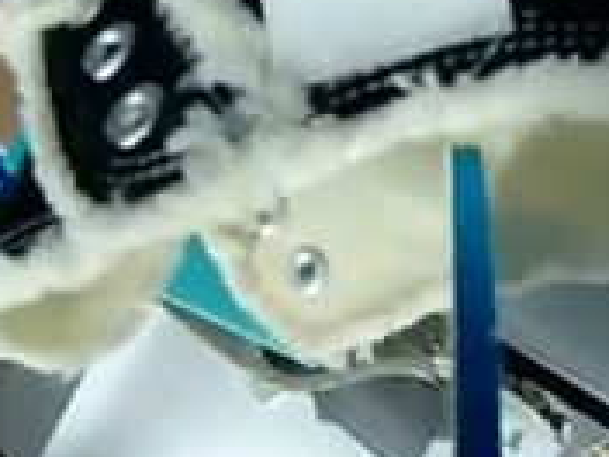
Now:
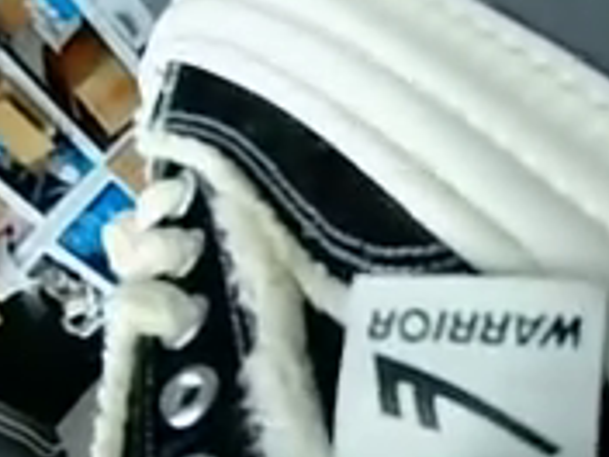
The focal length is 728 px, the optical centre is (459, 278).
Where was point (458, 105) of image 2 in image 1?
out of view
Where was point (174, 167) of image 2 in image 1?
out of view
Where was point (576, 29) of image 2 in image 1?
out of view
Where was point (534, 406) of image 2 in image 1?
out of view
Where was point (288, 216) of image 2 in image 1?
out of view
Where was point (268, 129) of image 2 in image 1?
out of view
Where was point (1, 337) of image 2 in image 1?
out of view
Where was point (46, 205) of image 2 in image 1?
out of view
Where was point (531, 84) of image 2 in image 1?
out of view
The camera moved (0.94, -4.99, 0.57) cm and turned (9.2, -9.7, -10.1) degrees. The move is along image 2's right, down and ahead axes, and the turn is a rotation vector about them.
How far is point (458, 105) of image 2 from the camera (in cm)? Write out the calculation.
In image 1: out of view, so can't triangulate
Depth ≈ 10.7 cm
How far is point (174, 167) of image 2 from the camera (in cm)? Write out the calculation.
In image 1: out of view, so can't triangulate
Depth ≈ 15.1 cm
